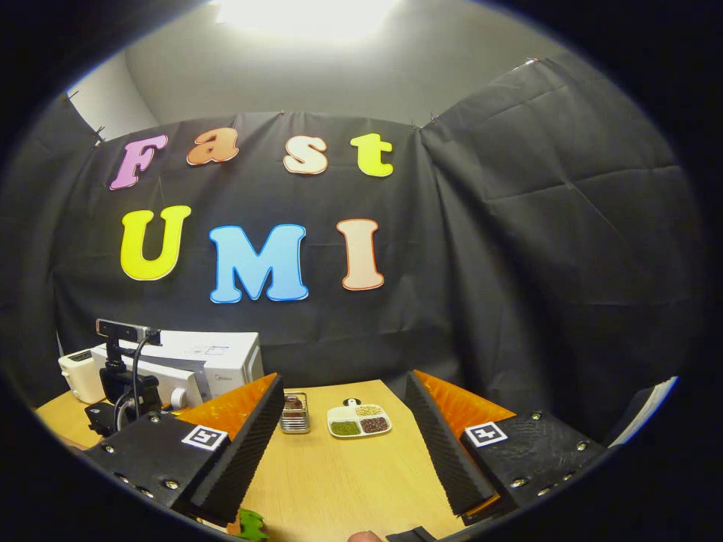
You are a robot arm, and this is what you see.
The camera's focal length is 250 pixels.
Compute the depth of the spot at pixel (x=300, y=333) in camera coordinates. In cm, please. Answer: 78.9 cm
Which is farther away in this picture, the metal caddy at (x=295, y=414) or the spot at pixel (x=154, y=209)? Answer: The spot at pixel (x=154, y=209)
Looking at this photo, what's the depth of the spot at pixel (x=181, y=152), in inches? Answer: 27.7 in
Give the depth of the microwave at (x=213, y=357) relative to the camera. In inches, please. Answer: 16.0 in
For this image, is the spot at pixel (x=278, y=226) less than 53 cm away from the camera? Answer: Nope
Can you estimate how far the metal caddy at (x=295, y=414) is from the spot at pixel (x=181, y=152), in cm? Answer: 117.7 cm
